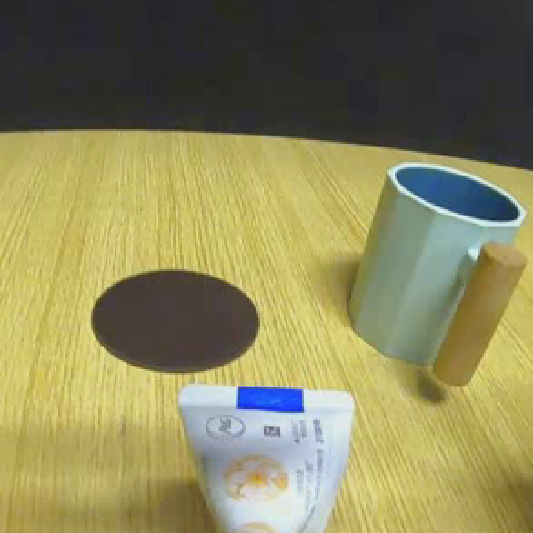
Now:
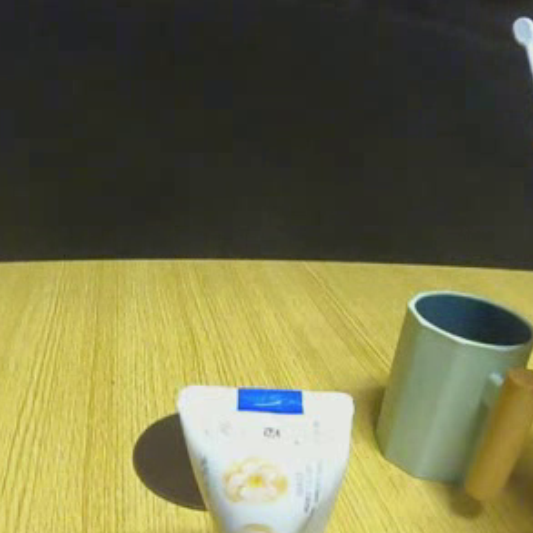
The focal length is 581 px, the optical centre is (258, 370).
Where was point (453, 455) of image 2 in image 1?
[422, 333]
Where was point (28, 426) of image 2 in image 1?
out of view
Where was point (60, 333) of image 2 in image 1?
[37, 200]
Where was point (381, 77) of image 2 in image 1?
out of view
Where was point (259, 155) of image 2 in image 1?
[257, 33]
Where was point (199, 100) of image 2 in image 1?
out of view
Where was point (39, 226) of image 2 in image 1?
[28, 99]
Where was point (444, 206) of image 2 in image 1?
[450, 99]
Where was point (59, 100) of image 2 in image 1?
out of view
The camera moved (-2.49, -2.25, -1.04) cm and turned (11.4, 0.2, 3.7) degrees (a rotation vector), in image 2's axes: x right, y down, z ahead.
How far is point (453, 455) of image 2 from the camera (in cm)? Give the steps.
Match in image 1: (422, 333)
Lens distortion: too large to triangulate
Depth by eye ≈ 34.3 cm
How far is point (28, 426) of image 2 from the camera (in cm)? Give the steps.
Match in image 1: out of view, so can't triangulate
Depth by eye ≈ 35.8 cm
